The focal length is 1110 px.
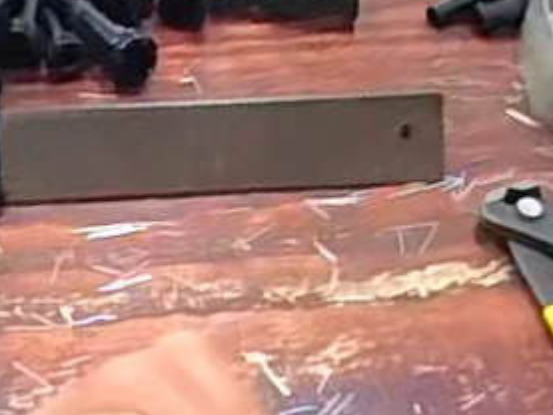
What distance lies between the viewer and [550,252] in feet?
1.404

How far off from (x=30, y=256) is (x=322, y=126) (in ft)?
0.414

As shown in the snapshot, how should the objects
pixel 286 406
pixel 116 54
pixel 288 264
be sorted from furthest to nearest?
pixel 116 54
pixel 288 264
pixel 286 406

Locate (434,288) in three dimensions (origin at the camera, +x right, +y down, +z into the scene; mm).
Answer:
(58, 30, 423)

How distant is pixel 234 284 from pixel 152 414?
202mm

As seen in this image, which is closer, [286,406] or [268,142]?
[286,406]

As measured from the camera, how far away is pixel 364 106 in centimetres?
45.1

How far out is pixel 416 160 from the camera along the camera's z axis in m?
0.454

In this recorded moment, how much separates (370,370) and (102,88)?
173 millimetres

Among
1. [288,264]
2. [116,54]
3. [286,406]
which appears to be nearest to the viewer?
[286,406]

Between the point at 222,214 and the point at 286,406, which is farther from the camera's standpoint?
the point at 222,214

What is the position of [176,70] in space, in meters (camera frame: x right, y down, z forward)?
(-0.043, -0.059, 0.481)

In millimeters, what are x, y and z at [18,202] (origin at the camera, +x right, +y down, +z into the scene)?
(-100, -2, 426)

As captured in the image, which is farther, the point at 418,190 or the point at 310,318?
the point at 418,190

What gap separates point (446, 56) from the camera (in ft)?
1.682

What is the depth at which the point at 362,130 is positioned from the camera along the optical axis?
1.476ft

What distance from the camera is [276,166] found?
0.445 meters

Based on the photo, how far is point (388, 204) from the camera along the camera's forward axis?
1.455 ft

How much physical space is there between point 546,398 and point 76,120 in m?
0.202

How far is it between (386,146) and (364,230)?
0.125ft

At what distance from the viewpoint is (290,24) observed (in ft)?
1.660

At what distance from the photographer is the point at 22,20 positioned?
46.5cm

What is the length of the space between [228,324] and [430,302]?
7.5cm
